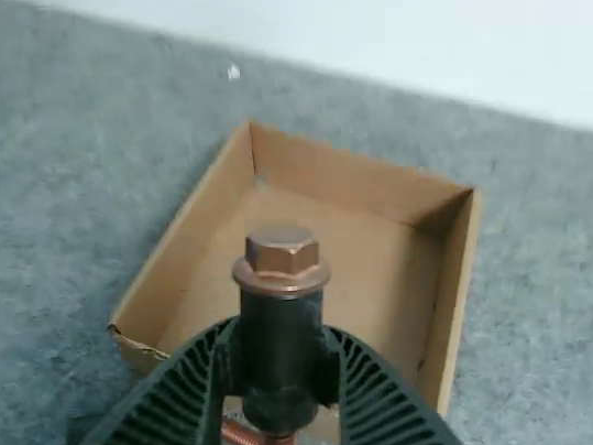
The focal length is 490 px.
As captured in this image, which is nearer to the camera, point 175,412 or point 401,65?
point 175,412

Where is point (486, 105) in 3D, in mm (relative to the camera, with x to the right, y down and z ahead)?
(165, -101, 430)

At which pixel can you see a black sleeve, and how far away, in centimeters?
(274, 314), 10.7 centimeters

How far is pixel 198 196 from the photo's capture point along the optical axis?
277mm

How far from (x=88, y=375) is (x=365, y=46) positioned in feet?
1.065

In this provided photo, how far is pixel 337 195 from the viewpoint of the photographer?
0.339 meters

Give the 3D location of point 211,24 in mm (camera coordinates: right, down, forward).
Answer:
(-75, -175, 450)

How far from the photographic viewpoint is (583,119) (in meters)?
0.416

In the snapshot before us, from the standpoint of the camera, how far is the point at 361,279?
310 millimetres

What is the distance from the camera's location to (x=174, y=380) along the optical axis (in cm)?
9.9

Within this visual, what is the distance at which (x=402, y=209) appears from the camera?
328mm

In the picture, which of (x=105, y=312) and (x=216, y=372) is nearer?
(x=216, y=372)

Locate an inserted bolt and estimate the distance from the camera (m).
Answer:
(281, 258), 0.105 m

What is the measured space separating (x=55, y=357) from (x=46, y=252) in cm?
7.2

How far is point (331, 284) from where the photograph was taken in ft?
1.004

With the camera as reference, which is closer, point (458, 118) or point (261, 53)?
point (458, 118)

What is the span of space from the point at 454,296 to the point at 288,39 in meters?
0.285

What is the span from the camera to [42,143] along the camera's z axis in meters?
0.369

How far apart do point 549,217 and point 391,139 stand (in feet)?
0.429
